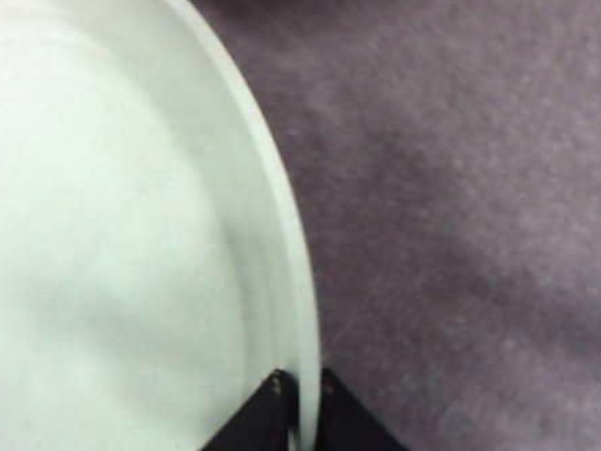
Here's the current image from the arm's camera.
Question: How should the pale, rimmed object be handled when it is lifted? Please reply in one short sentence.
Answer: It should be grasped gently but securely by its rim and kept level.

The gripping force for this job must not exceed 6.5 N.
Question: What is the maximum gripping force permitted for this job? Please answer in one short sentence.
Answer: The maximum permitted gripping force is 6.5 N.

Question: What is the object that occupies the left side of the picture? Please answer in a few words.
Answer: A pale green plate

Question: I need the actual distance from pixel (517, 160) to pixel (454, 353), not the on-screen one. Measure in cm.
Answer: 4.5 centimetres.

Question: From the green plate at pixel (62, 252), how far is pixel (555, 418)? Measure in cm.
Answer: 13.1 centimetres.

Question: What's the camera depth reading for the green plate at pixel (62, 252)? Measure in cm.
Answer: 17.0 centimetres.

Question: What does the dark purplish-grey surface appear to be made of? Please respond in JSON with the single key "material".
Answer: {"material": "fabric"}

